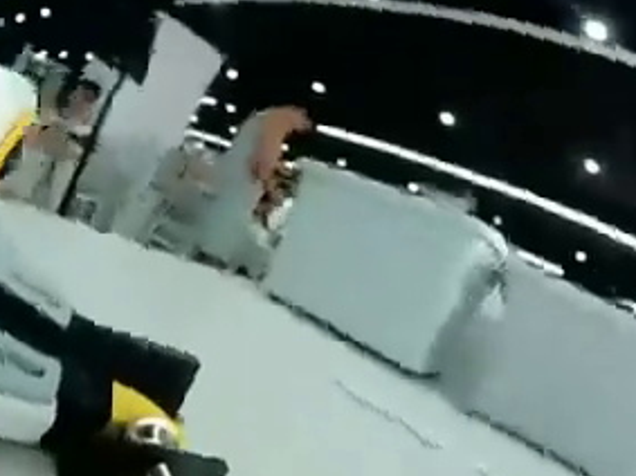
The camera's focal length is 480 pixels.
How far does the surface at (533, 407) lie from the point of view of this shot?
Around 64.8 cm.

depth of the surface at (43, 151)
Estimated at 172.0 cm.

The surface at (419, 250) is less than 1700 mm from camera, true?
yep

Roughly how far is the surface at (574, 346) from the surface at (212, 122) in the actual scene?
About 482.5 cm apart.

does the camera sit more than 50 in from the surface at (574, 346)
nope

